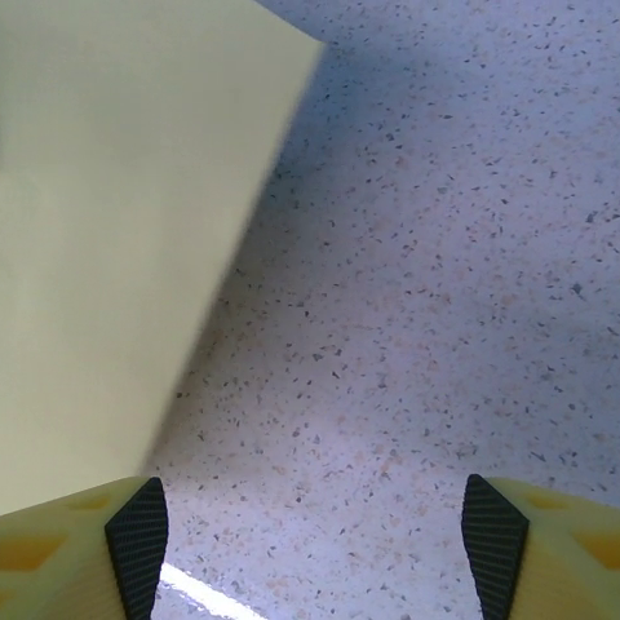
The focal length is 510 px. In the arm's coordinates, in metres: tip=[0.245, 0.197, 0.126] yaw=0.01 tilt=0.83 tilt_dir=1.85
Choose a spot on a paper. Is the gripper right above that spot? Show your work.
Paper: pixel (57, 277)
Spot straight below the gripper: (400, 493)
Offset right in the picture ≈ -0.077 m
Offset up in the picture ≈ 0.059 m
Picture right, in the arm's axes = (cos(yaw), sin(yaw)) = (cos(0.01), sin(0.01)) = (1.000, 0.010)
Picture up, in the arm's axes = (-sin(yaw), cos(yaw)) = (-0.010, 1.000)
Move = offset right * picture right + offset up * picture up = -0.077 * (1.000, 0.010) + 0.059 * (-0.010, 1.000) = (-0.078, 0.058) m
Goal = tip + move = (0.245, 0.197) + (-0.078, 0.058) = (0.167, 0.255) m
Distance to move = sqrt((-0.078)^2 + 0.058^2) = 0.097 m
Lined up (within 0.02 m)? 0.097 >= 0.02, so no
